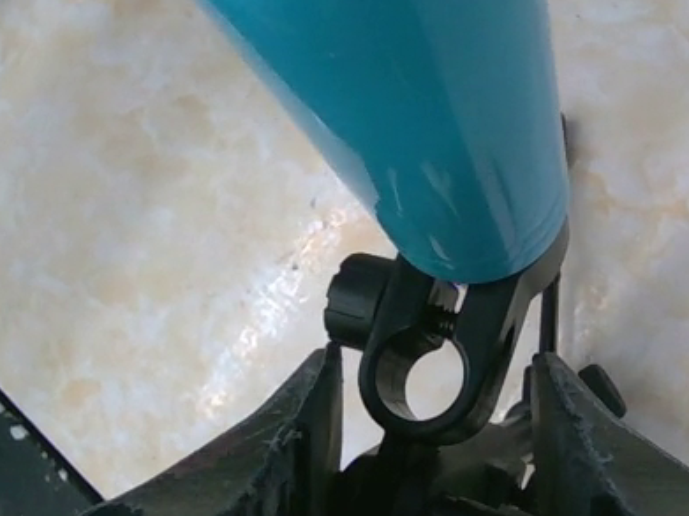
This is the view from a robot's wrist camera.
Depth reading at the point at (x=263, y=284)? In inches, please.
Answer: Somewhere near 14.3 inches.
Depth reading at the point at (x=170, y=344)? In inches, please.
Answer: Somewhere near 15.0 inches.
Depth reading at the point at (x=237, y=356)? In inches, please.
Answer: Somewhere near 14.4 inches.
Depth reading at the point at (x=43, y=499)? In inches, please.
Answer: Somewhere near 15.8 inches.
Depth reading at the point at (x=23, y=423)? In inches, please.
Answer: Somewhere near 16.4 inches.
